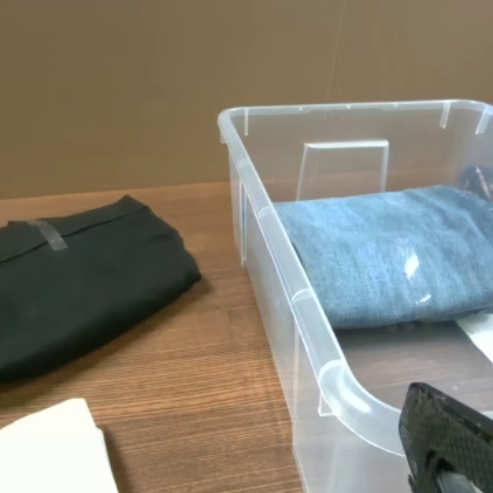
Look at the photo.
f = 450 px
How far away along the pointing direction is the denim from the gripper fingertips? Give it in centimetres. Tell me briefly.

23.7cm ahead.

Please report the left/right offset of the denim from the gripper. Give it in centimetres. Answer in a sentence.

It's 18.0cm right.

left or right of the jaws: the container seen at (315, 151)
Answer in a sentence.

That's right.

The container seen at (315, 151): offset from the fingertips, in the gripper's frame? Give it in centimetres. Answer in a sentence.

You'd move 13.0cm right, 4.2cm down and 39.3cm forward.

